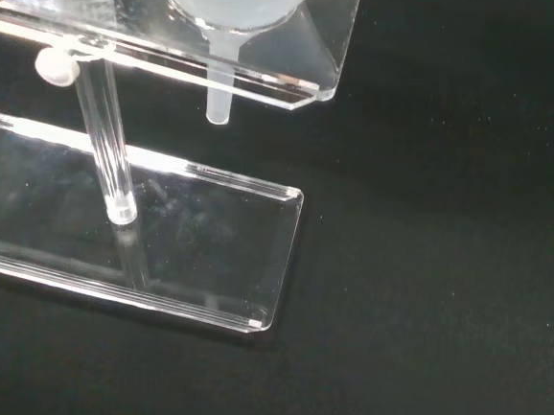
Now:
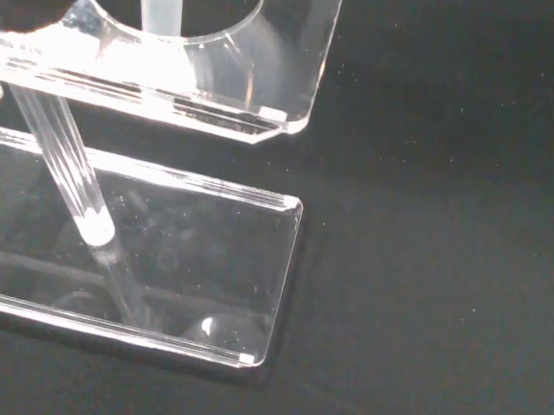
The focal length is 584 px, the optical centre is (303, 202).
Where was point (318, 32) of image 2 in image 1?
[340, 27]
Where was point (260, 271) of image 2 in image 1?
[265, 251]
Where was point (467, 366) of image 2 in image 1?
[446, 337]
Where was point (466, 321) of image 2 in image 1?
[446, 299]
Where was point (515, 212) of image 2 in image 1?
[489, 208]
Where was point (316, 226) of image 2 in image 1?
[315, 215]
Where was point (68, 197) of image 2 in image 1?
[103, 178]
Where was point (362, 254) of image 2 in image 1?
[355, 240]
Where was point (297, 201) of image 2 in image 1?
[299, 192]
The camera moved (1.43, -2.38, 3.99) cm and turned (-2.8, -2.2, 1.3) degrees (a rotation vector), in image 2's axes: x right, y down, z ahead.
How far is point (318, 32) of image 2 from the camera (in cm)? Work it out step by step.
Same point in image 1: (340, 27)
Lens distortion: small
Without the rotation = (340, 27) rotated by (2.8, 2.2, -1.3) degrees = (359, -6)
Shift in x = 359 − 318 = 41 px
Pixels from centre = 359 − 303 = 56 px
Depth = (focal length × move right − pixels from centre × move ahead) / shift = (584 × 1.43 − 56 × 3.99) / 41 = (835.12 − 223.44) / 41 = 611.68 / 41 = 14.9 cm
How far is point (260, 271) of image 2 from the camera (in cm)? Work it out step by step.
Same point in image 1: (265, 251)
Lens distortion: small
Without the rotation = (265, 251) rotated by (2.8, 2.2, -1.3) degrees = (288, 223)
Shift in y = 223 − 271 = -48 px
Pixels from centre = 223 − 202 = 21 px
Depth = (focal length × move down − pixels from centre × move ahead) / shift = (584 × (-2.38) − 21 × 3.99) / (-48) = (-1389.92 − 83.79) / (-48) = -1473.71 / (-48) = 30.7 cm
